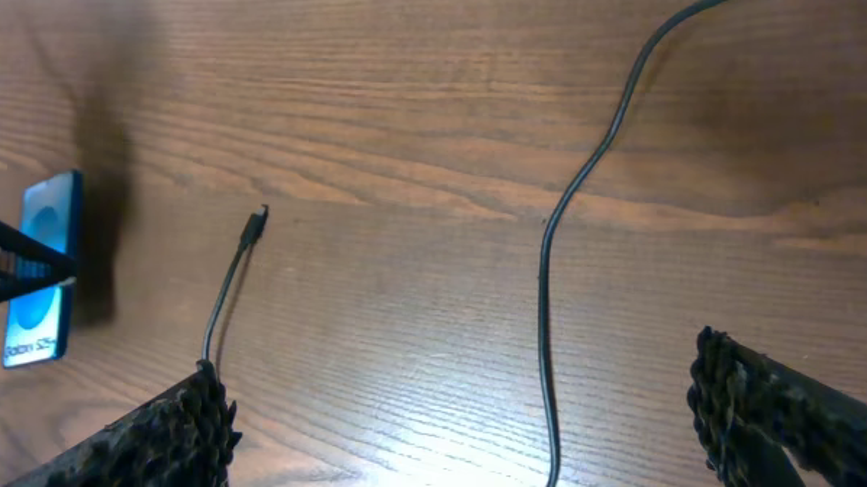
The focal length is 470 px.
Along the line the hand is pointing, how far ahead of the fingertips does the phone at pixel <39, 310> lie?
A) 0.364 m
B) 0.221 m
B

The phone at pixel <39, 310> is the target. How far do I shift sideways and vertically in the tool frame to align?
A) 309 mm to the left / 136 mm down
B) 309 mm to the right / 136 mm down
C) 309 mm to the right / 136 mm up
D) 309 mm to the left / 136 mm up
A

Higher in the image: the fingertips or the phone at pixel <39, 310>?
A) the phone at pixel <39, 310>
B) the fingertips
A

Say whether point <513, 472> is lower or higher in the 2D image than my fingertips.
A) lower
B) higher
A

